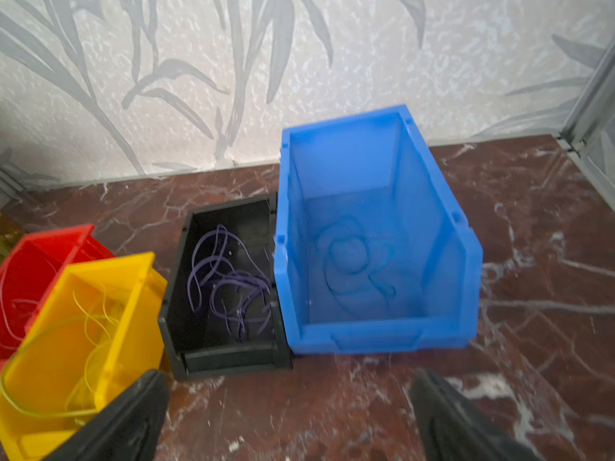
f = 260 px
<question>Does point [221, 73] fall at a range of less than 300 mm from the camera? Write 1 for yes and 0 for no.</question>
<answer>0</answer>
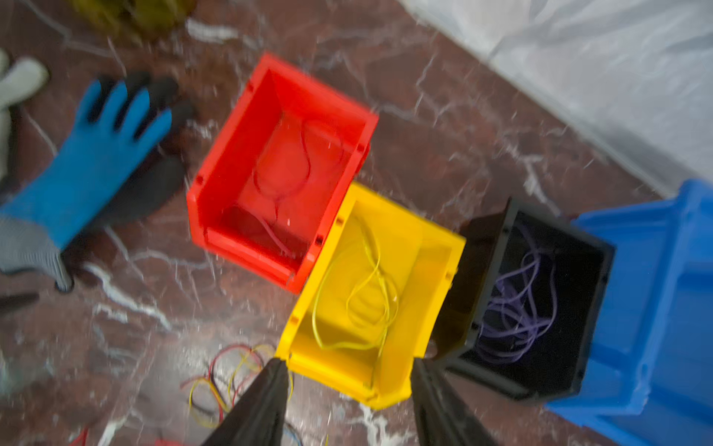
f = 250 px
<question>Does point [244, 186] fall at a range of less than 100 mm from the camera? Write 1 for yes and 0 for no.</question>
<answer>0</answer>
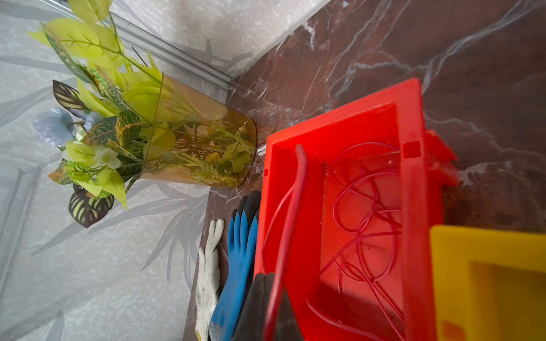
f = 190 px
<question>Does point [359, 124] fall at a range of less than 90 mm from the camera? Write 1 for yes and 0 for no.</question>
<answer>0</answer>
